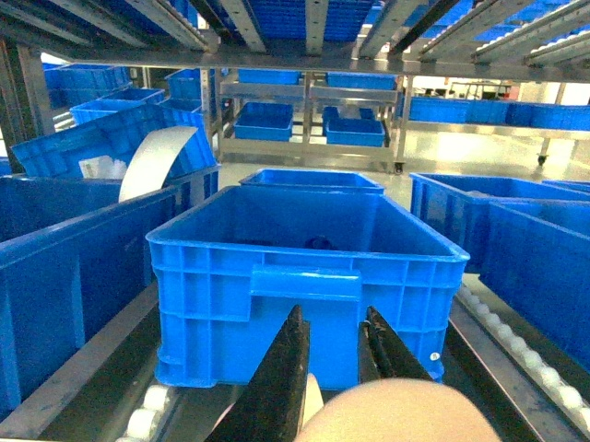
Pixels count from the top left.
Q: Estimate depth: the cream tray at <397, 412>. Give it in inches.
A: Approximately 2.4 inches
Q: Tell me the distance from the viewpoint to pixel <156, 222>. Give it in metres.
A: Approximately 0.630 metres
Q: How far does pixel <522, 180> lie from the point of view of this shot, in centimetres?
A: Approximately 101.0 centimetres
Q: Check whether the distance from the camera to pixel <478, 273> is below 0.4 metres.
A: No
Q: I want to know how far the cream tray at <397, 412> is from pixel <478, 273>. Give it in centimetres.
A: Approximately 78.2 centimetres
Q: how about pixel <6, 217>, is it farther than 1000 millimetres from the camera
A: No
